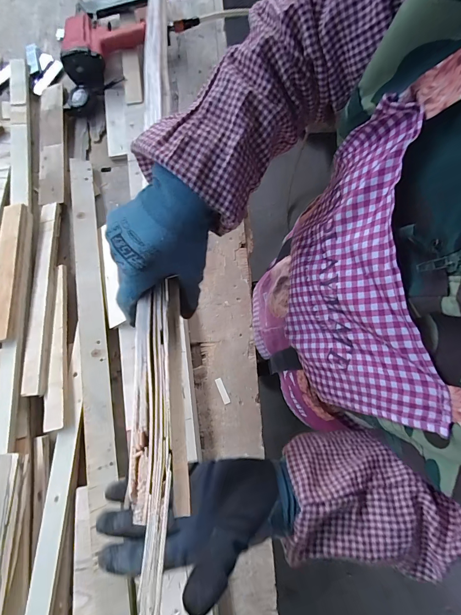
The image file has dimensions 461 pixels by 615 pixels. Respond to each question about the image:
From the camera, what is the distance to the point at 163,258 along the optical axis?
0.26m

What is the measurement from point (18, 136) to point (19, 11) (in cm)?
41.1

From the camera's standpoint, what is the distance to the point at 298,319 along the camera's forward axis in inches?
12.57

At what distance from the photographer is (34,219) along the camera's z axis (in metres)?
0.70

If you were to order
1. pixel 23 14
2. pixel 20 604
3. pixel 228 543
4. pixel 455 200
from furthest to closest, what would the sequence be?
pixel 23 14
pixel 20 604
pixel 228 543
pixel 455 200

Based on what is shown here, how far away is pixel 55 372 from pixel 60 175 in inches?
17.87

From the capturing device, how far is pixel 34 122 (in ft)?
2.53

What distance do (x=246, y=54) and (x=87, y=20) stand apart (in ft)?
2.65

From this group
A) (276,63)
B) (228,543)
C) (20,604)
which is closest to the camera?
(228,543)

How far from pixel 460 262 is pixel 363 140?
137 mm

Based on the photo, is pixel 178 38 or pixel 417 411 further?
pixel 178 38

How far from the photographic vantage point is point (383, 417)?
0.26 metres

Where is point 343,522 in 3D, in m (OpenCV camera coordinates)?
(0.093, 0.176, 0.264)

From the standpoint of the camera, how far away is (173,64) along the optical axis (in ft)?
2.78

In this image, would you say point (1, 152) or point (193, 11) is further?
point (193, 11)

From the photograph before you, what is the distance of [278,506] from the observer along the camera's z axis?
26.4 cm

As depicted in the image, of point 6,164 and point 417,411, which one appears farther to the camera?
point 6,164

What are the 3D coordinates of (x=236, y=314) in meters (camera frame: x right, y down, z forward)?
(0.013, 0.014, 0.679)

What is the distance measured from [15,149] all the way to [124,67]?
0.32 metres

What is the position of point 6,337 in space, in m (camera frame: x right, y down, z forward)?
(-0.430, 0.057, 0.617)

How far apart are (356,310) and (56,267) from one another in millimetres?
651

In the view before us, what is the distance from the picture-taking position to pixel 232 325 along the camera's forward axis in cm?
67.4

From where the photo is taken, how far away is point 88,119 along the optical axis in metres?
0.79
